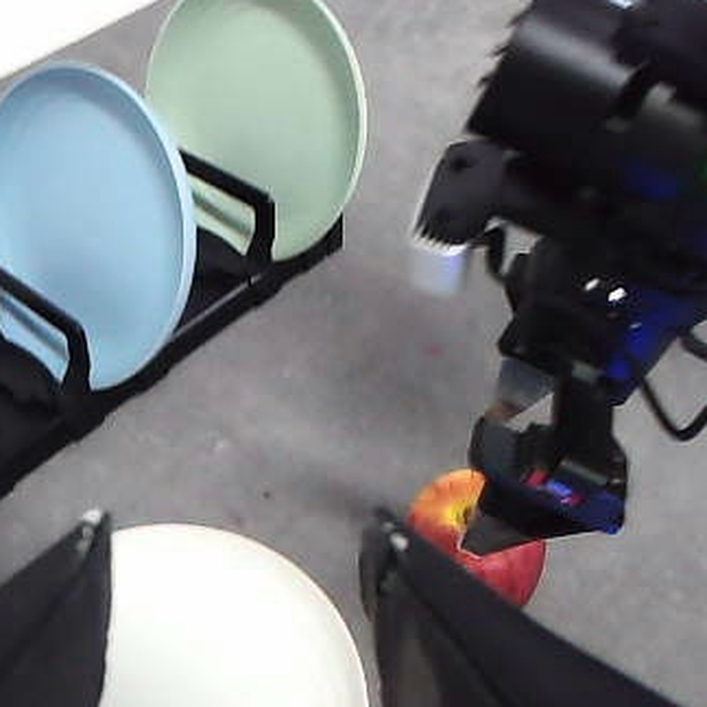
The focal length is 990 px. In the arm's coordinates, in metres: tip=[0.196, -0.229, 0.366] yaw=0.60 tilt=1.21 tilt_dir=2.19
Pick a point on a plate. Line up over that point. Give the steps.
Plate: pixel (223, 694)
Going straight down, the gripper lands: below the image
Offset right in the image ≈ -0.029 m
Offset up in the image ≈ 0.175 m
Image right, in the arm's axes = (cos(yaw), sin(yaw)) = (cos(0.60), sin(0.60)) = (0.825, 0.565)
Image up, in the arm's axes = (-sin(yaw), cos(yaw)) = (-0.565, 0.825)
Move = offset right × image right + offset up × image up = -0.029 × (0.825, 0.565) + 0.175 × (-0.565, 0.825) = (-0.123, 0.128) m
New position = tip + move = (0.196, -0.229) + (-0.123, 0.128) = (0.073, -0.101) m
Length of the move = √((-0.123)² + 0.128²) = 0.178 m
Lined up before moving (within 0.02 m)? 0.178 ≥ 0.02, so no
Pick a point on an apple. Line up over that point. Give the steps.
Apple: pixel (511, 570)
Going straight down, the gripper lands: below the image
Offset right in the image ≈ 0.112 m
Offset up in the image ≈ 0.204 m
Image right, in the arm's axes = (cos(yaw), sin(yaw)) = (cos(0.60), sin(0.60)) = (0.825, 0.565)
Image up, in the arm's axes = (-sin(yaw), cos(yaw)) = (-0.565, 0.825)
Move = offset right × image right + offset up × image up = 0.112 × (0.825, 0.565) + 0.204 × (-0.565, 0.825) = (-0.023, 0.232) m
New position = tip + move = (0.196, -0.229) + (-0.023, 0.232) = (0.173, 0.003) m
Length of the move = √((-0.023)² + 0.232²) = 0.233 m
Lined up before moving (within 0.02 m)? 0.233 ≥ 0.02, so no
